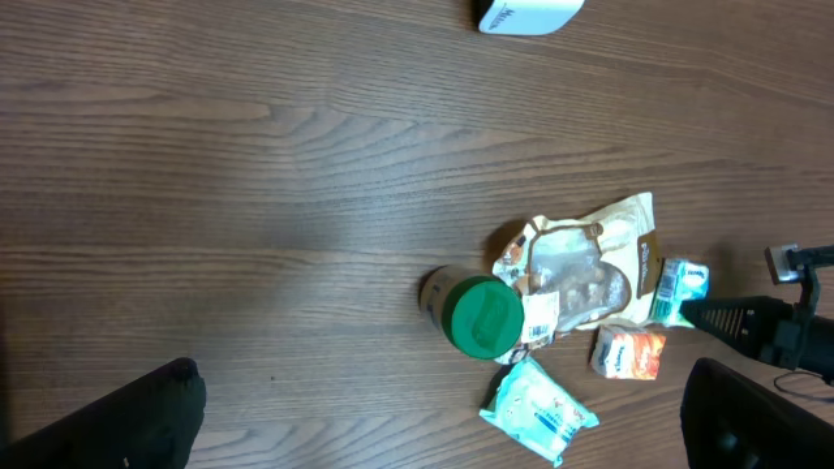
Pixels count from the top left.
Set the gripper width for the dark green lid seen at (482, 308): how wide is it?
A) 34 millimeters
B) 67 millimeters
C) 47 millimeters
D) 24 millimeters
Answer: B
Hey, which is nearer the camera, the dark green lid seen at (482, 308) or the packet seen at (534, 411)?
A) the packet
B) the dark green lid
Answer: B
